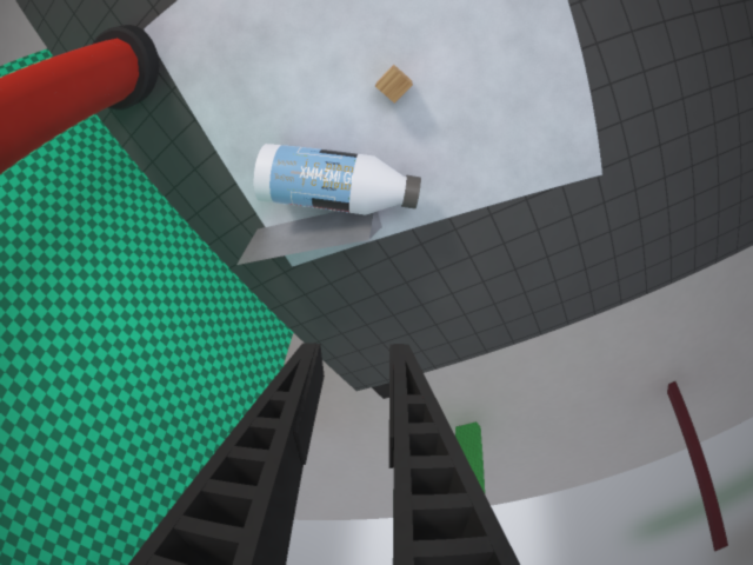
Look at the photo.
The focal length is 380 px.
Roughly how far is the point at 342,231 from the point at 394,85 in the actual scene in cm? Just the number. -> 14.2
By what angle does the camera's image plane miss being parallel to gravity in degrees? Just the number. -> 49
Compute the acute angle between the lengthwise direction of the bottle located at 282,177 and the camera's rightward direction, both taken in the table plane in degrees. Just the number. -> 7
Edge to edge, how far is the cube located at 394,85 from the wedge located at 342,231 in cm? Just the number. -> 11.2
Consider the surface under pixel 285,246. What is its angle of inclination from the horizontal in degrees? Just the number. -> 90
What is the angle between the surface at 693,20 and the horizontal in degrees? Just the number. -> 0
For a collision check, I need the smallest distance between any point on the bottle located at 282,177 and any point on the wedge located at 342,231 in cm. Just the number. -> 0.8
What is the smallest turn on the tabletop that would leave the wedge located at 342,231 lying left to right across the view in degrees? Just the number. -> 15
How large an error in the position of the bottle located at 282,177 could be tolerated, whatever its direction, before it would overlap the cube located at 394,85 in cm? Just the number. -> 5.2
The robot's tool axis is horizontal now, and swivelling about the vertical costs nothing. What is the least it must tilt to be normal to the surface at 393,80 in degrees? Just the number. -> 89
